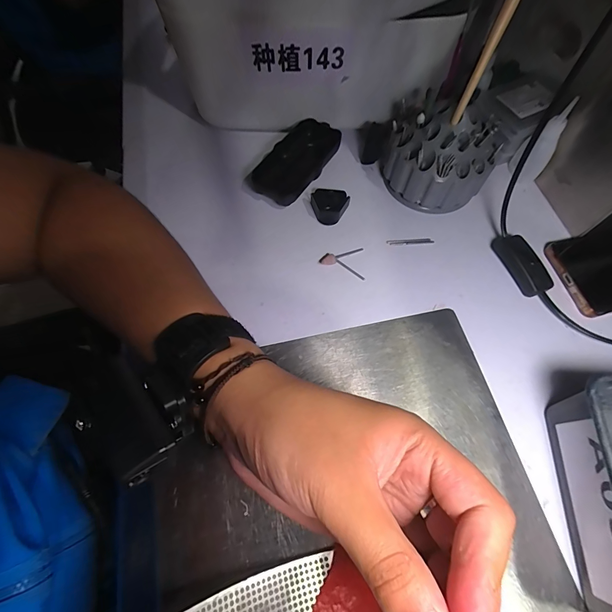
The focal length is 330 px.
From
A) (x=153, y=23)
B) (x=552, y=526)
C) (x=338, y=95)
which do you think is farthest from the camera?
(x=153, y=23)

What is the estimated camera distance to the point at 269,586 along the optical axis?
0.668ft

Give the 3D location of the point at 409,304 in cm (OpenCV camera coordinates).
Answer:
(9.4, -0.1, 30.3)

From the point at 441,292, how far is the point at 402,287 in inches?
1.43

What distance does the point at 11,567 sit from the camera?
0.222 m

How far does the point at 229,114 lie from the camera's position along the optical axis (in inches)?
14.67

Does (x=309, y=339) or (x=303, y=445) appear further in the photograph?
(x=309, y=339)

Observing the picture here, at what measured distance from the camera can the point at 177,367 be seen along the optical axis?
191mm

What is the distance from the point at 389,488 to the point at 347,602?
10.4cm

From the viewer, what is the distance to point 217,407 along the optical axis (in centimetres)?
17.9

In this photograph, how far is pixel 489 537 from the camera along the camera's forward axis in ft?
0.411

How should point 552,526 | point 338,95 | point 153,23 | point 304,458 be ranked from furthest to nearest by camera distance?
1. point 153,23
2. point 338,95
3. point 552,526
4. point 304,458

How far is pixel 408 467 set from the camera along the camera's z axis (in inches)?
6.02

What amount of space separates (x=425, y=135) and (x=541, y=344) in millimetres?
212

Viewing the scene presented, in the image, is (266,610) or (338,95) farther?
(338,95)

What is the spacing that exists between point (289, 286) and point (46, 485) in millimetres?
282

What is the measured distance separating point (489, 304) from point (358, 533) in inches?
9.70

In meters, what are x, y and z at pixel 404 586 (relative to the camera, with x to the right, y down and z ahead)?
(0.035, 0.100, 0.118)

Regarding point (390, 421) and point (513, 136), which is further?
point (513, 136)

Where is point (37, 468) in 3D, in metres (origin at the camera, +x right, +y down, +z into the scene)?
(-0.238, 0.144, 0.294)

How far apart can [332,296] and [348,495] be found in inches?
7.58

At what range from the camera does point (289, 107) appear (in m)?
0.355

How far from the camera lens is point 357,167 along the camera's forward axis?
1.217 ft
